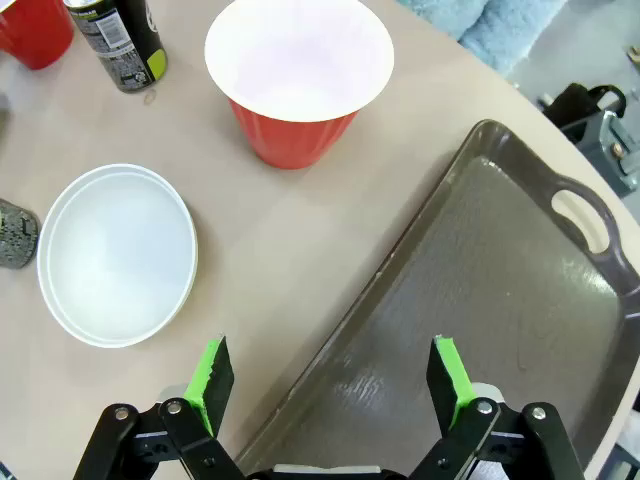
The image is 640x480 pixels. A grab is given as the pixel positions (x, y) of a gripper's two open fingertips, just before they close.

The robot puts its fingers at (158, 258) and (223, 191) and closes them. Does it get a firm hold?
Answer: Yes

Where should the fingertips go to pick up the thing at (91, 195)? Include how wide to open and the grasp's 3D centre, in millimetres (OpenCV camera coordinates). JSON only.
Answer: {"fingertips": [[140, 215], [158, 168]], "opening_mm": 36, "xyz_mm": [-119, -40, 231]}

